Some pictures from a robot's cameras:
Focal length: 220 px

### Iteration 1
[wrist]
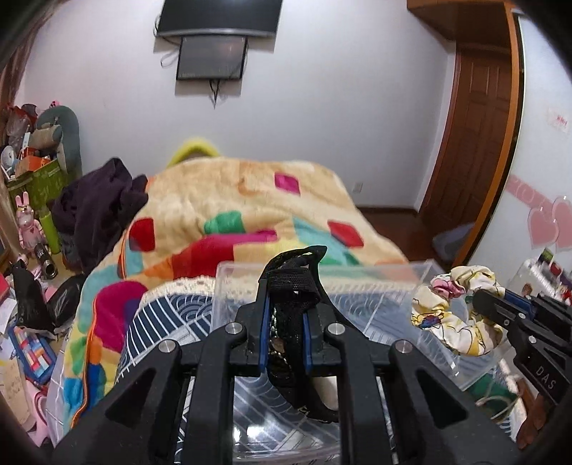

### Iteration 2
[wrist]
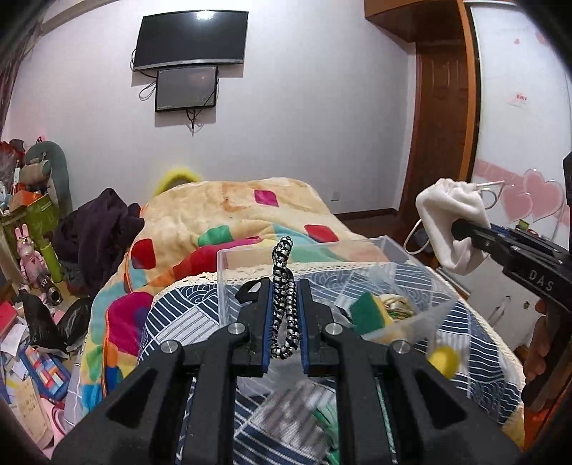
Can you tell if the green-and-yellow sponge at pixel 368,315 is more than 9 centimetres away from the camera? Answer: Yes.
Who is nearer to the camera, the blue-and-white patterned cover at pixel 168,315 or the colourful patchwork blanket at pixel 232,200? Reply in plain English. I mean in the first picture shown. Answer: In the comparison between the blue-and-white patterned cover at pixel 168,315 and the colourful patchwork blanket at pixel 232,200, the closer to the camera is the blue-and-white patterned cover.
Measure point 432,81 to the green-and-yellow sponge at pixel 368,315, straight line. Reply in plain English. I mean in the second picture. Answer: The direct distance between point 432,81 and the green-and-yellow sponge at pixel 368,315 works out to 236.7 centimetres.
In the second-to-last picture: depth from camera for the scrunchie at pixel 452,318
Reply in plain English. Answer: The scrunchie at pixel 452,318 has a depth from the camera of 12.8 centimetres.
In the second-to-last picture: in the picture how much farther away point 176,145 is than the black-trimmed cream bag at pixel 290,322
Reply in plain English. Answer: Along the optical axis, point 176,145 lies beyond the black-trimmed cream bag at pixel 290,322 by 110.2 centimetres.
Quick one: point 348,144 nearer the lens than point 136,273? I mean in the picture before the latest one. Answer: No.
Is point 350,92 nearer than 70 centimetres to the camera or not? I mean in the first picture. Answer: No.
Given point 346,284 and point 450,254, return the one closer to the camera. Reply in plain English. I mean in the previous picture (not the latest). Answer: For point 346,284 versus point 450,254, closer to the camera is point 346,284.
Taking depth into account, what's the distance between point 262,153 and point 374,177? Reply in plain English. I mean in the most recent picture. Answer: The vector from point 262,153 to point 374,177 has a length of 116.8 centimetres.
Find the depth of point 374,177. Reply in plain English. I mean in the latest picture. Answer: The camera is separated from point 374,177 by 202.1 centimetres.
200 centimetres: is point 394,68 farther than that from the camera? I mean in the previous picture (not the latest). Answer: No.
